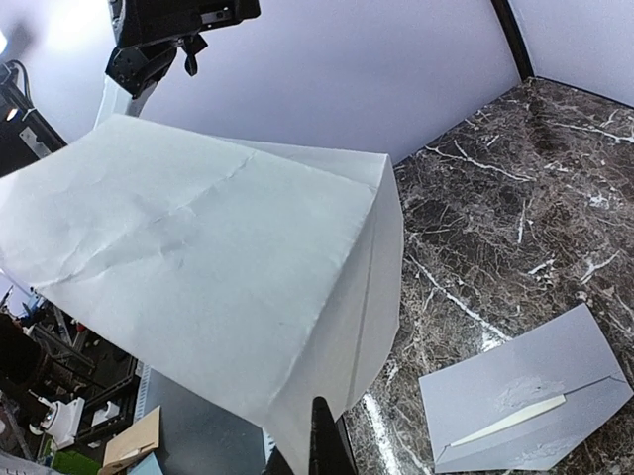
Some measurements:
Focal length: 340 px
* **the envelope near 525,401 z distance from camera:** 27.2 cm.
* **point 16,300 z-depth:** 258.4 cm.
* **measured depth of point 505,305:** 36.4 cm.
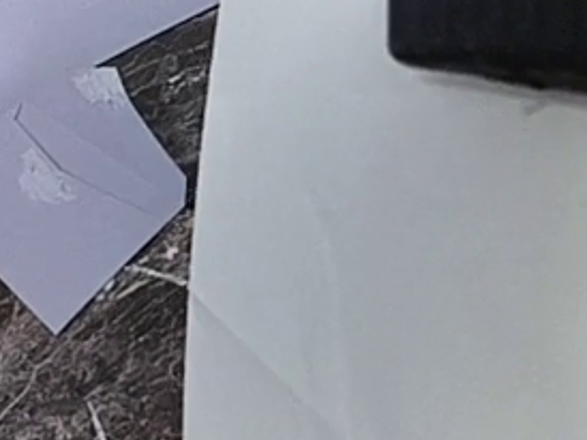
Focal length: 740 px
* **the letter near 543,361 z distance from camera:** 6.3 cm.
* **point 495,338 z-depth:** 6.9 cm.
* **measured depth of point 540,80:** 6.2 cm.
